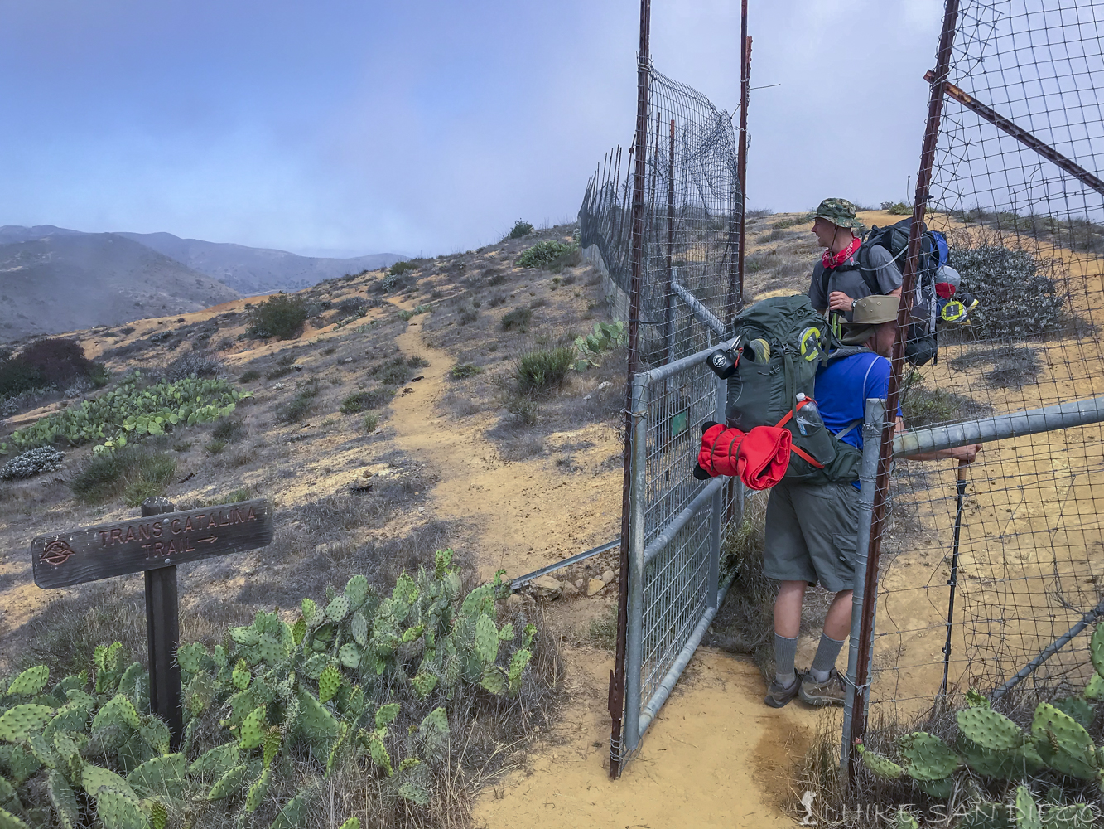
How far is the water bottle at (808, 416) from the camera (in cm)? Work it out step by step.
Edges: (799, 392), (808, 435)
Physical size: about 16.2 cm
Size in pixels = sqrt((808 - 799)^2 + (435 - 392)^2) = 44 px
Focal length: about 700 px
Depth = focal length * physical size / size in pixels = 700 * 16.2 / 44 = 257.7 cm
